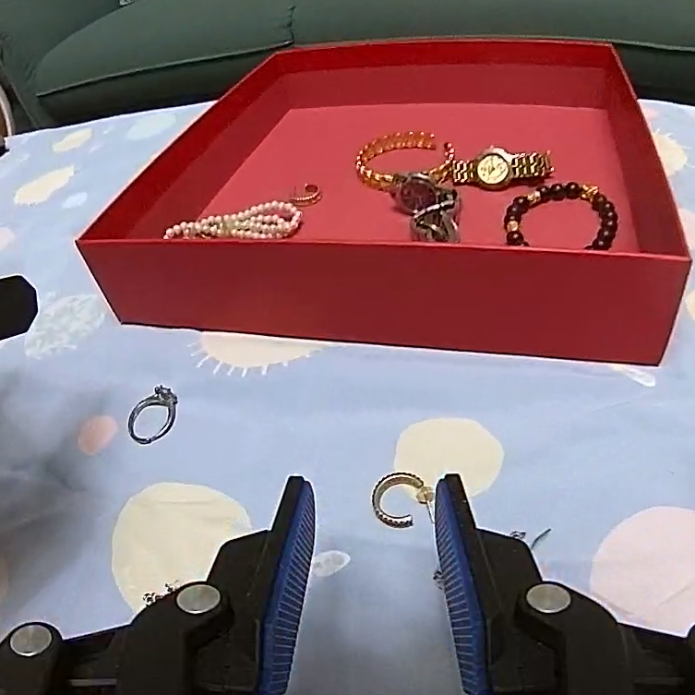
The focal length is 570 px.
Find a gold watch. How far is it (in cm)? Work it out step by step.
Position in the image: (492, 170)
Endpoints: (453, 164), (551, 174)
Span in the image = sqrt((551 - 453)^2 + (174 - 164)^2) = 99 px
True span: about 5.2 cm
Depth = focal length * true span / span in the image = 570 * 5.2 / 99 = 29.9 cm
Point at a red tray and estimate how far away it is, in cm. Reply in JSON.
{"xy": [349, 279], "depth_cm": 19.6}
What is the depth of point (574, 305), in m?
0.180
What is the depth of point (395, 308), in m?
0.202
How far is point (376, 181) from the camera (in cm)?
30.1
